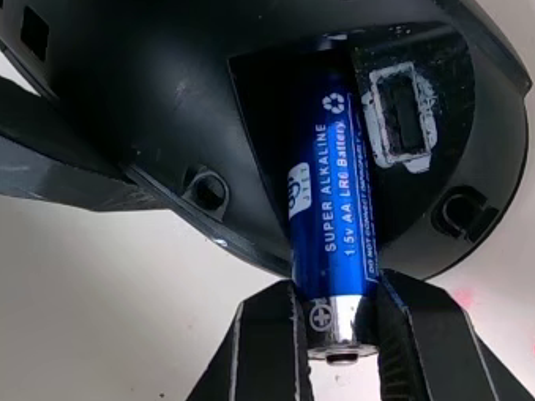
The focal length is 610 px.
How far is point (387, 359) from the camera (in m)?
0.088
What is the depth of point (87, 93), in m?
0.104
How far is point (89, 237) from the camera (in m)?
0.141
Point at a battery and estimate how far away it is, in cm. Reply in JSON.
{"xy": [332, 234], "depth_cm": 9.4}
